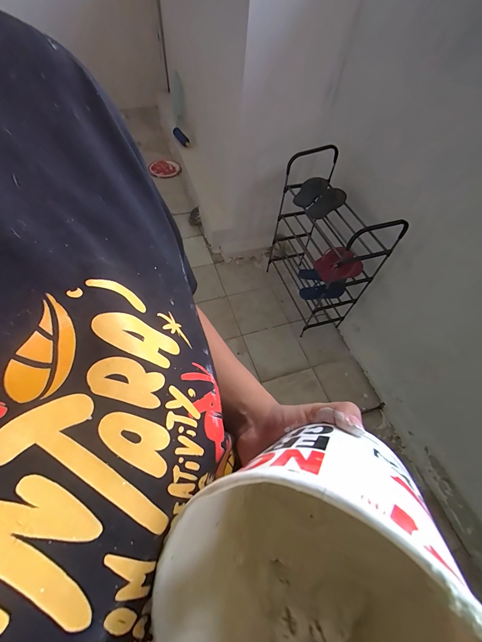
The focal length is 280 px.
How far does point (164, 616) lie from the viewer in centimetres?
14.8

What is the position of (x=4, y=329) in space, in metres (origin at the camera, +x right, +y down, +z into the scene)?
(-0.090, 0.003, 0.108)

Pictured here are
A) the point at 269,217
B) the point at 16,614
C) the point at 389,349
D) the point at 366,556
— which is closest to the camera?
the point at 16,614

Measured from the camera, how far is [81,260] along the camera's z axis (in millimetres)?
135

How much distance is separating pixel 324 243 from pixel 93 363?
1451 millimetres

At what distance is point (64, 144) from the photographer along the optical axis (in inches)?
5.77

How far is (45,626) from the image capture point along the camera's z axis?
107 mm

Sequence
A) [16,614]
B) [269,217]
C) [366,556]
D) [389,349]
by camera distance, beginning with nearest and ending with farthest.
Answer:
[16,614]
[366,556]
[389,349]
[269,217]

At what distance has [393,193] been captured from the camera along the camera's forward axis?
4.125 feet

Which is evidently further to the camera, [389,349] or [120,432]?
[389,349]

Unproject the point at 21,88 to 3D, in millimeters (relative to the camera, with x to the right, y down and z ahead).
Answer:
(-105, -111, 135)

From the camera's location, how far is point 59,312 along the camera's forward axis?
4.75 inches

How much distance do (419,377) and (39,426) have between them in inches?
67.18

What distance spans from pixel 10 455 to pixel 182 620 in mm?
136

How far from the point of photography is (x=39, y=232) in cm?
12.5

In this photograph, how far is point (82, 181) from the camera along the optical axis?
5.88 inches

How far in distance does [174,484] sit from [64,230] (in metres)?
0.139

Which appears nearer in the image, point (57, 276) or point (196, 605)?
point (57, 276)

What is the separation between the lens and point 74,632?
0.111 meters

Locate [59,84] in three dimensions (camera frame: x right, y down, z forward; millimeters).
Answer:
(-96, -125, 149)

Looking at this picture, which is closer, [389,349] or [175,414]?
[175,414]

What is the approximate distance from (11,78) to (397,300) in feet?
5.026

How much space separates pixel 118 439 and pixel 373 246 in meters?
1.284
